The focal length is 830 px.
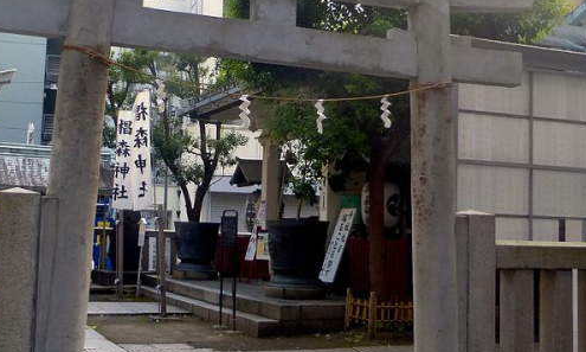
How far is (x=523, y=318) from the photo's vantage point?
6.91m

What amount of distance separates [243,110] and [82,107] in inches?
252

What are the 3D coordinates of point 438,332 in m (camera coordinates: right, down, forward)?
(1.12, 1.21, 6.55)

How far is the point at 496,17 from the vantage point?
13322mm

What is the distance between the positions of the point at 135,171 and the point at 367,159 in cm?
433

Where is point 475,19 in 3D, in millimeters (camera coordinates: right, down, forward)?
(2821, -2433, 13046)

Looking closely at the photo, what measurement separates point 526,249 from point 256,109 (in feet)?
38.8

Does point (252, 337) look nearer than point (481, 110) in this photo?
No

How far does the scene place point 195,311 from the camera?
16173 millimetres

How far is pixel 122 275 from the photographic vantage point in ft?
64.9

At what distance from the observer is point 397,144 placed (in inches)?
548

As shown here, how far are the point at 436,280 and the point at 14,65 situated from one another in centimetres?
3424

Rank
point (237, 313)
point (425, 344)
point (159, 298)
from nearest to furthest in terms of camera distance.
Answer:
point (425, 344) < point (237, 313) < point (159, 298)

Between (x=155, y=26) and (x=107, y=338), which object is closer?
(x=155, y=26)

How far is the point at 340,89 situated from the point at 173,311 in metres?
6.21

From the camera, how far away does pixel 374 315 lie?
1346 centimetres

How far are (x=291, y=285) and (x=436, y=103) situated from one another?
9059 millimetres

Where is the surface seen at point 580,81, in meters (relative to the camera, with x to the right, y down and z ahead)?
(3.30, -1.10, 9.78)

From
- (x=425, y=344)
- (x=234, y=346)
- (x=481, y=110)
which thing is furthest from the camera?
(x=234, y=346)

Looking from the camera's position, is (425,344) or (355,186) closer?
(425,344)

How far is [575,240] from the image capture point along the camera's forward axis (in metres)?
11.4

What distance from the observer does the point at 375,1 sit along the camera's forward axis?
6.91 m

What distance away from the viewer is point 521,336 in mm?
6906
